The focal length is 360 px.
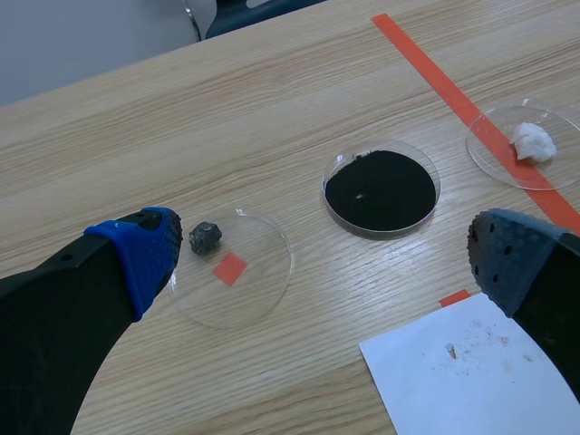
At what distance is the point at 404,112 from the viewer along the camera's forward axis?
1.053ft

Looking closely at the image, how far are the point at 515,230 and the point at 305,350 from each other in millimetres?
167

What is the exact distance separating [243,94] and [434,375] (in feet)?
0.986

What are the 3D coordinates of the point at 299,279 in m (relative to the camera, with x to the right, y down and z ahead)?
(0.004, 0.039, 0.251)

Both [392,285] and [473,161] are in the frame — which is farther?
[473,161]

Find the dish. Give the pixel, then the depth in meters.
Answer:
(267,258), 0.262 meters

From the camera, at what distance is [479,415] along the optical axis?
0.641 feet

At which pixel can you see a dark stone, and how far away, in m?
[206, 236], 0.258 m

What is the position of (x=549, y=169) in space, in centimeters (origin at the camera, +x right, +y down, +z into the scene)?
(19.7, -4.2, 27.1)

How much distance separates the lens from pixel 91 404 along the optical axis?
0.224m

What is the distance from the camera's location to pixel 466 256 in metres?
0.244

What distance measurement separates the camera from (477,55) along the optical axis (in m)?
0.349

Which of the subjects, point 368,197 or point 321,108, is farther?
point 321,108

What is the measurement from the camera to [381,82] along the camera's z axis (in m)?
0.345

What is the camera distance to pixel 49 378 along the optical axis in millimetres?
66

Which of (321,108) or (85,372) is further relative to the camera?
(321,108)

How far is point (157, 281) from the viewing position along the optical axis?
0.334 feet

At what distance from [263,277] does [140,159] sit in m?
0.174

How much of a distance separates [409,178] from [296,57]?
197mm
